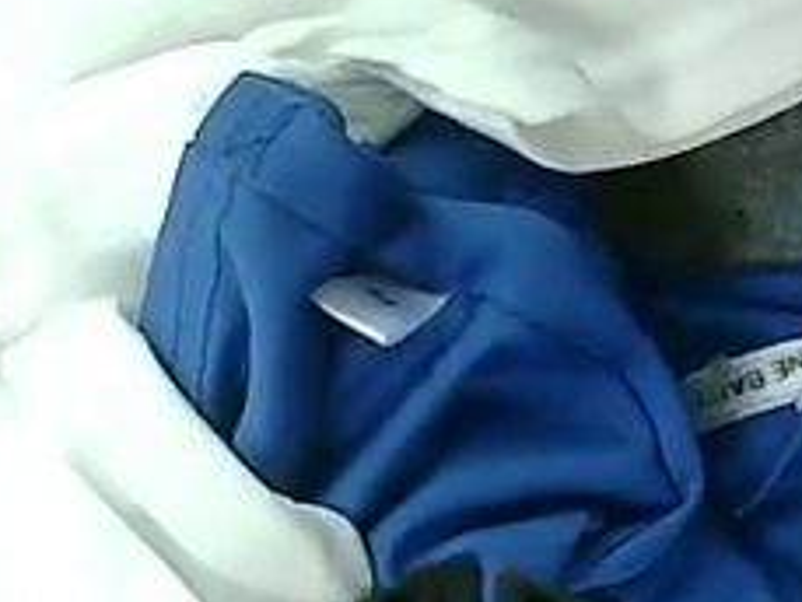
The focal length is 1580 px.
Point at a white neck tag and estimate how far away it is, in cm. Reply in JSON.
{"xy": [383, 309], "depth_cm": 22.3}
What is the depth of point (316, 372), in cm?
22.2
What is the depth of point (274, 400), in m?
0.221
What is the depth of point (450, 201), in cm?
23.2
